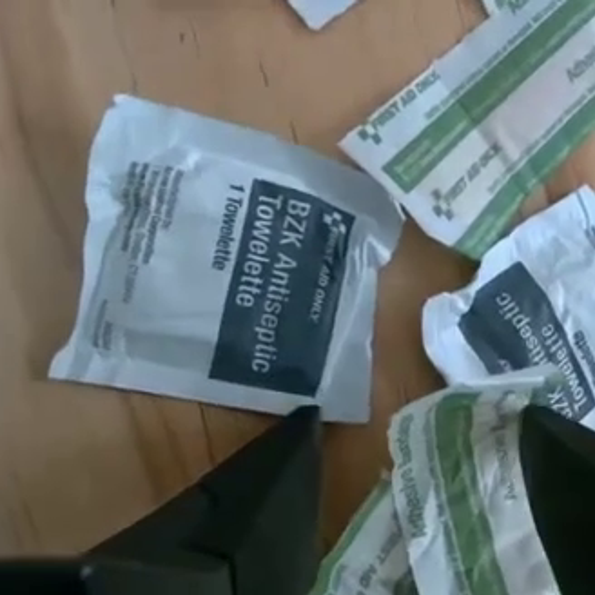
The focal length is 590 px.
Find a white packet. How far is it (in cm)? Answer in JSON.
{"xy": [243, 233], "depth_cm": 10.2}
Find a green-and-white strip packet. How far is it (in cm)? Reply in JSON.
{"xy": [474, 135], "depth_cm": 11.9}
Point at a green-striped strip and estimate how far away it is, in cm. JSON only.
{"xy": [566, 138], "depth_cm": 12.8}
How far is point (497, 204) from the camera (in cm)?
12.0
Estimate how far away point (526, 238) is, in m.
0.122
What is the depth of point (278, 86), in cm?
10.6
